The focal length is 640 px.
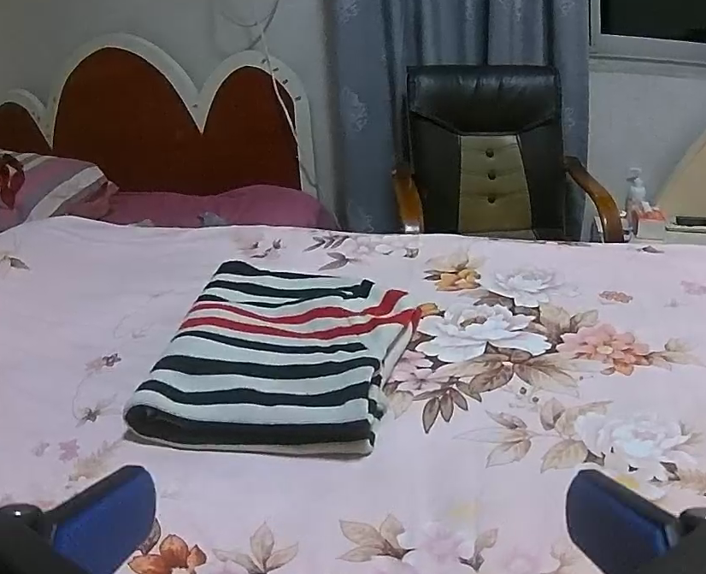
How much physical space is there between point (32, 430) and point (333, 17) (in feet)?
5.701

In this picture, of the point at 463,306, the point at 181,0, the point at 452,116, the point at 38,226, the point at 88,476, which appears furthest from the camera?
the point at 181,0

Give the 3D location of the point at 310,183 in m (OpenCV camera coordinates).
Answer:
(-0.144, -0.350, 2.139)

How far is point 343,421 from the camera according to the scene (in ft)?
1.612

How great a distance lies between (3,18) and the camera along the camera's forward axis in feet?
7.017

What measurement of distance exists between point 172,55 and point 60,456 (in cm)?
187.8

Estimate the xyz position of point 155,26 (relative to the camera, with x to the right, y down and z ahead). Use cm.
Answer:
(-69.9, -92.5, 205.1)

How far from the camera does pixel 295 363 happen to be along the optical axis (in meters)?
0.558

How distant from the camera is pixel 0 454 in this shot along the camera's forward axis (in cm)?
51.4

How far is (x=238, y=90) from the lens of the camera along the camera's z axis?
2.043 meters

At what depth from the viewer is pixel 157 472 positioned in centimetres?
49.2

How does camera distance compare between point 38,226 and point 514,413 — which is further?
point 38,226

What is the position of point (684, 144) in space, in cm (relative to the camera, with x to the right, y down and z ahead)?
(108.0, -48.2, 185.6)

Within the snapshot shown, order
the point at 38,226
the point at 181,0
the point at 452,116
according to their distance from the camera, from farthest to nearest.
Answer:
1. the point at 181,0
2. the point at 452,116
3. the point at 38,226

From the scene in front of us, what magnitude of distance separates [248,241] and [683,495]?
69.3cm

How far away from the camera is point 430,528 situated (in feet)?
1.388

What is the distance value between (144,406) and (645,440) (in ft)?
1.401

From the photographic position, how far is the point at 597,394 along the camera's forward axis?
0.545m

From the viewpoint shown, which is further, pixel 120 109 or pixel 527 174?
pixel 120 109

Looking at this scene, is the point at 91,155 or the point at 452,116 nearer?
the point at 452,116

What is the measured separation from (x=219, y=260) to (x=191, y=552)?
525 millimetres

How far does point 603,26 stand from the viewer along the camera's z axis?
5.967 ft

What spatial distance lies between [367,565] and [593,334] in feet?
1.209
